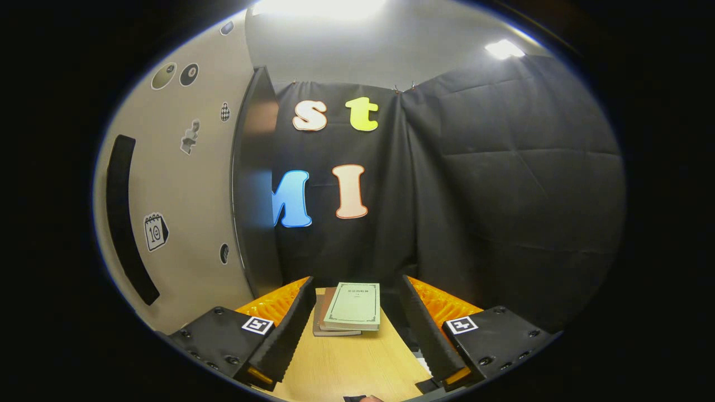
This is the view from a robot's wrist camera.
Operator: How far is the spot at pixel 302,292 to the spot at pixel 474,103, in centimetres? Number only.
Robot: 95.1
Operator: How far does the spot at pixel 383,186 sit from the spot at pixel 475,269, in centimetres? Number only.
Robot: 65.6
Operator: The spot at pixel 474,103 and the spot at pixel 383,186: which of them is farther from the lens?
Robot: spot at pixel 383,186
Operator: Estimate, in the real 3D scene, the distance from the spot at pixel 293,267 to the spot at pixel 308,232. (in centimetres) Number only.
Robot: 22.7
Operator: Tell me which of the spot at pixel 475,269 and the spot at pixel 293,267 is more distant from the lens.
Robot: spot at pixel 293,267
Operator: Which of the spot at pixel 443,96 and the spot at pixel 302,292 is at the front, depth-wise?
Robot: spot at pixel 302,292
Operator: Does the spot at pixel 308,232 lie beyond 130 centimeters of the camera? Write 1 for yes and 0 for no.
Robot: 0
